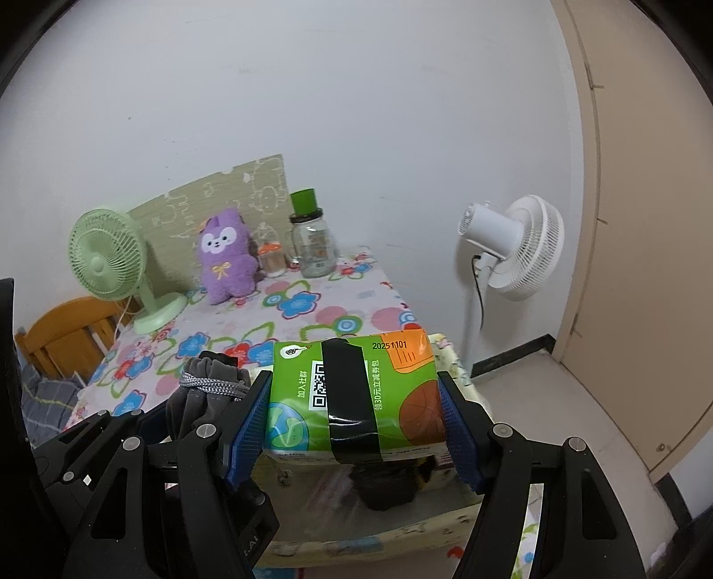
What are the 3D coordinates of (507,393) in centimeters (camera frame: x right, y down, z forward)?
(67.1, 38.5, 102.7)

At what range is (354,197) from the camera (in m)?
0.659

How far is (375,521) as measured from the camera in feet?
0.556

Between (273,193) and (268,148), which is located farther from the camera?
(273,193)

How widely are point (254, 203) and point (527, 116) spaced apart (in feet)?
2.852

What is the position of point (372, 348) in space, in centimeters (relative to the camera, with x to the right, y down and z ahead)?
(0.8, 1.9, 11.9)

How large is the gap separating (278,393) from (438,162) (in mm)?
730

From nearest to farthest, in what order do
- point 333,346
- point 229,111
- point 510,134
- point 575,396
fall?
point 333,346, point 229,111, point 510,134, point 575,396

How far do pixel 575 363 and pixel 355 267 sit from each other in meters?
1.144

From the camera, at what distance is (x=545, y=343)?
3.720 feet

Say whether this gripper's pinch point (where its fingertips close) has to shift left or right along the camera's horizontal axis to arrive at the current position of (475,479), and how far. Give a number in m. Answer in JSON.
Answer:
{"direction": "right", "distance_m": 0.033}

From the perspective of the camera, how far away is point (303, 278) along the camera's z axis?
0.602 meters

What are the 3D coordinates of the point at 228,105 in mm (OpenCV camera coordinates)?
(-300, -476, 474)

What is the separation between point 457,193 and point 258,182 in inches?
21.10

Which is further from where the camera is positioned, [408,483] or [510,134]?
[510,134]

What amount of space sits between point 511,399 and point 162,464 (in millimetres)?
1246

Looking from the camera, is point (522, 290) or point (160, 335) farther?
point (522, 290)

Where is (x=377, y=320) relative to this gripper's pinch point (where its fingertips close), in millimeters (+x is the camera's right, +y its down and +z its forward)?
(34, -14, 296)

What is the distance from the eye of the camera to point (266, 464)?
215 millimetres

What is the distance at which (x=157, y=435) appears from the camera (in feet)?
0.354

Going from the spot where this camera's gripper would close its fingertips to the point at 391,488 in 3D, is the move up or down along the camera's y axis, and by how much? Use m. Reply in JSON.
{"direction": "down", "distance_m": 0.099}

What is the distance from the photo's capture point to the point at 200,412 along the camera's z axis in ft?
0.384

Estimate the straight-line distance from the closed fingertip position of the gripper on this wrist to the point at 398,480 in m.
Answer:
0.110

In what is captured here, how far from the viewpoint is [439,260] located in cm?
79.0

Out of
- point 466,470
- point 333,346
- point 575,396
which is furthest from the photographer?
point 575,396

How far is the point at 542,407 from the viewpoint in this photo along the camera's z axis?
91.2 centimetres

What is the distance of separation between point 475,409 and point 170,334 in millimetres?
604
